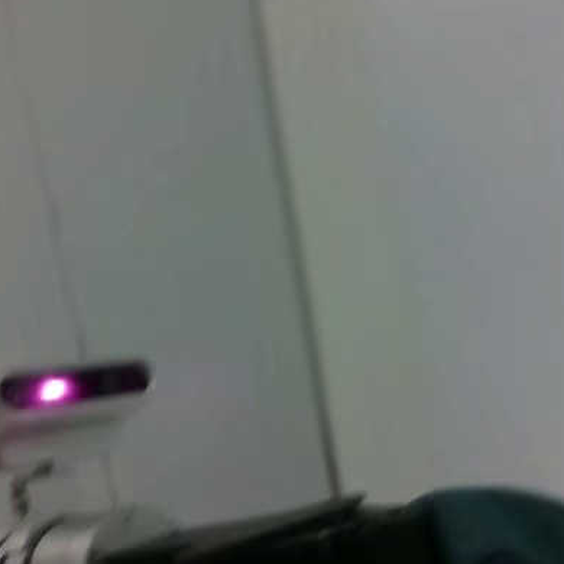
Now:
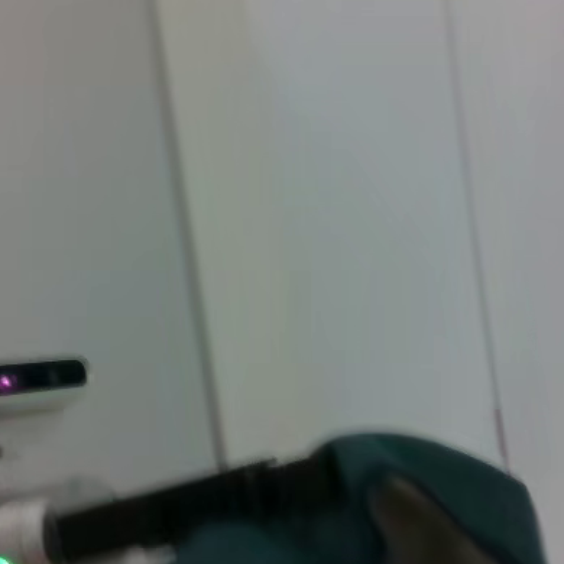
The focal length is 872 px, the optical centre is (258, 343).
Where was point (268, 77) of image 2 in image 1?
[390, 43]
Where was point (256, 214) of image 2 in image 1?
[373, 195]
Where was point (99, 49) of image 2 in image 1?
[211, 16]
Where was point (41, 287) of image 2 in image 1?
[147, 268]
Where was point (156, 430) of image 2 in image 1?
[263, 419]
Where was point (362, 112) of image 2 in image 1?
[498, 82]
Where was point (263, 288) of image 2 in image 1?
[379, 276]
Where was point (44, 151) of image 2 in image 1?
[152, 126]
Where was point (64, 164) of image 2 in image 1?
[172, 139]
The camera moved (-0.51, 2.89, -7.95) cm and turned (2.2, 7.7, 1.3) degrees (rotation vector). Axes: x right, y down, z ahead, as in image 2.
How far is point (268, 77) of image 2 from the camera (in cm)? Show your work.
Match in image 1: (390, 43)
Lens distortion: small
With the camera's turn undone = (390, 43) rotated by (-2.2, -7.7, -1.3) degrees = (265, 81)
Disparity in y = 81 - 77 = 4 px, too small to triangulate
Depth by eye: about 96.1 cm
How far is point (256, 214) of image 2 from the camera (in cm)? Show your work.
Match in image 1: (373, 195)
Lens distortion: small
With the camera's turn undone = (373, 195) rotated by (-2.2, -7.7, -1.3) degrees = (252, 229)
Disparity in y = 229 - 214 = 15 px
Pixels from centre = 229 - 343 = -114 px
Depth = (focal length * move down - pixels from centre * move ahead) / disparity = (872 * 2.89 - (-114) * (-7.95)) / 15 = (2520.08 - 906.3) / 15 = 1613.78 / 15 = 107.6 cm
